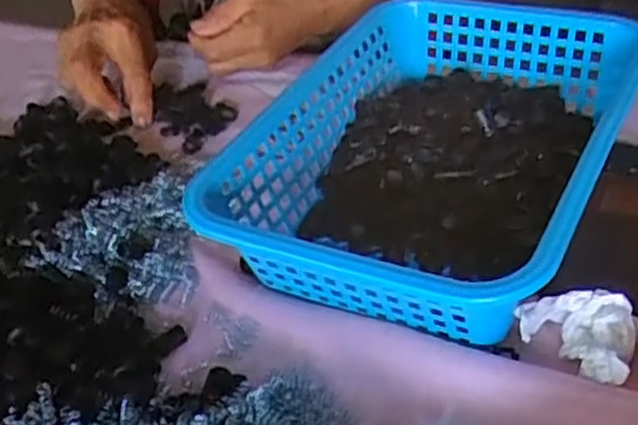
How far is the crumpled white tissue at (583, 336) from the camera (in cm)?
40.5
